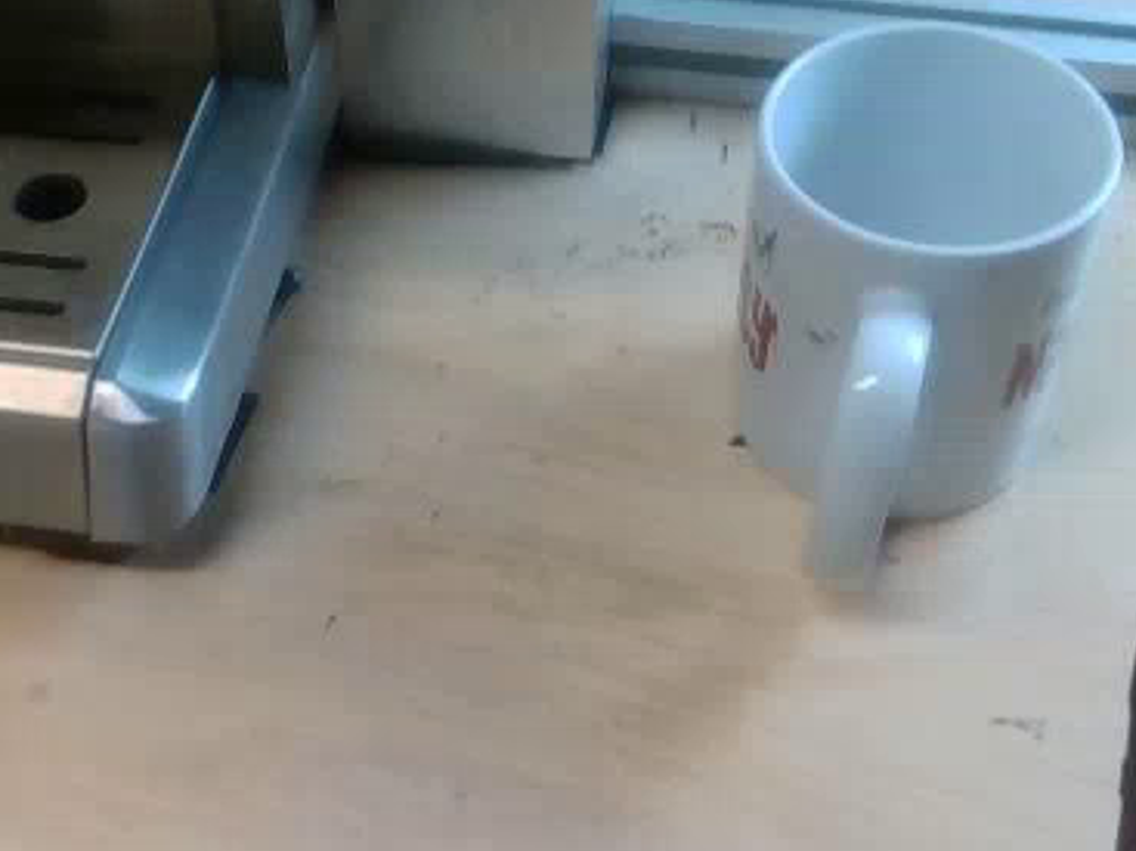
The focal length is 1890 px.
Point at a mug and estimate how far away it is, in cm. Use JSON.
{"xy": [939, 165], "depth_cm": 49.1}
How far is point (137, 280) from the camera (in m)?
0.471
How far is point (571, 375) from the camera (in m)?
0.522
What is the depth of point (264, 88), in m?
0.526
